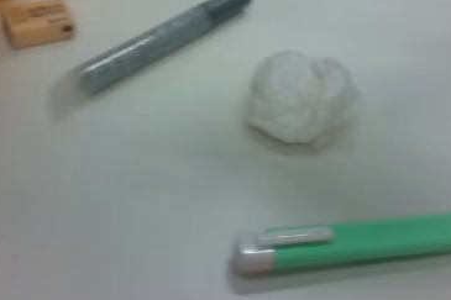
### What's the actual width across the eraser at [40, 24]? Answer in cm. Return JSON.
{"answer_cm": 2.3}

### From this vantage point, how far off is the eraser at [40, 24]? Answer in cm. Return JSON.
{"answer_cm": 36.6}

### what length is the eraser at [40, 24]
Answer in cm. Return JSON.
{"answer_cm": 3.3}

